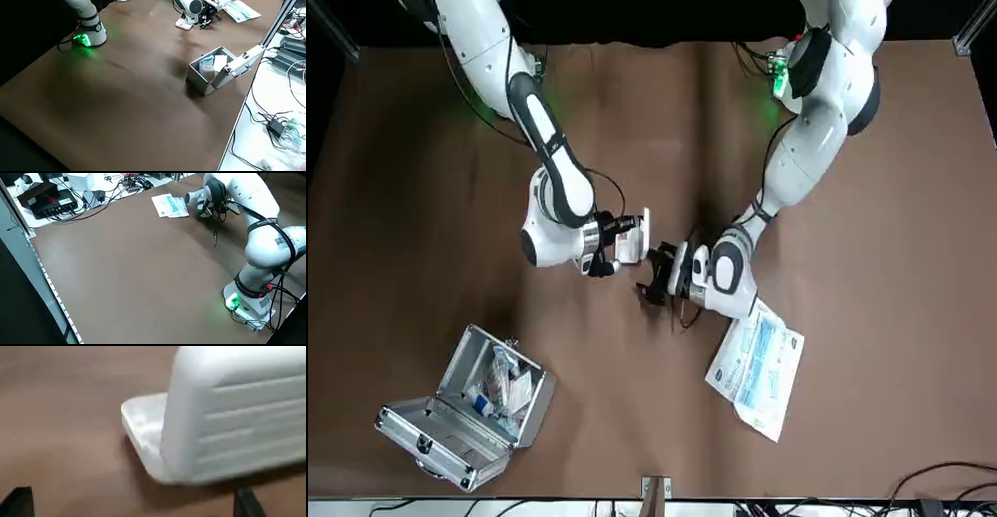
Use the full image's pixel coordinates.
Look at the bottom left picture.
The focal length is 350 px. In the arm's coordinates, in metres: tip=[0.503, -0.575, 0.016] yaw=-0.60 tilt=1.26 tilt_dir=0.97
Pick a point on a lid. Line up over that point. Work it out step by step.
Lid: pixel (294, 394)
Going straight down, the gripper lands at: (137, 516)
Offset right in the image ≈ 0.063 m
Offset up in the image ≈ -0.002 m
Image right, in the arm's axes = (cos(yaw), sin(yaw)) = (cos(-0.60), sin(-0.60)) = (0.825, -0.565)
Image up, in the arm's axes = (-sin(yaw), cos(yaw)) = (0.565, 0.825)
Move = offset right · image right + offset up · image up = 0.063 · (0.825, -0.565) + (-0.002) · (0.565, 0.825) = (0.051, -0.037) m
Goal = tip + move = (0.503, -0.575) + (0.051, -0.037) = (0.554, -0.612) m
Length of the move = √(0.051² + (-0.037)²) = 0.063 m
Already lined up (within 0.02 m)? 0.063 ≥ 0.02, so no
